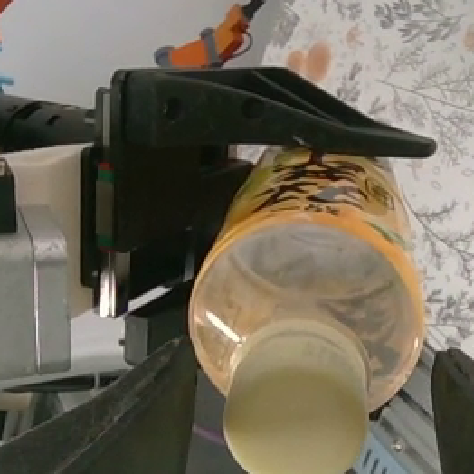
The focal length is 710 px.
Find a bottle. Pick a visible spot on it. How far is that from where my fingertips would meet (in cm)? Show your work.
Where the fingertips would meet: pixel (311, 356), depth ≈ 14.9 cm
Bottle: pixel (306, 312), depth ≈ 17.2 cm
Ahead = object depth - fingertip depth = 17.2 - 14.9 = 2.3 cm
Right of the fingertips ≈ -0.2 cm
Down from the fingertips ≈ -0.8 cm
Total distance = √(ahead² + right² + down²) = √(2.3² + (-0.2)² + (-0.8)²) = 2.4 cm
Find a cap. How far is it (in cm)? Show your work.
Location: (293, 411)
Edges: (227, 402), (366, 406)
Size in the image = √((366 - 227)² + (406 - 402)²) = 139 px
Actual size ≈ 2.9 cm
Depth = focal length × actual size / size in the image = 710 × 2.9 / 139 = 14.8 cm
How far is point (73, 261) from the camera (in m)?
0.25
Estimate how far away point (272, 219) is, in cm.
17.7
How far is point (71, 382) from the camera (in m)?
0.85
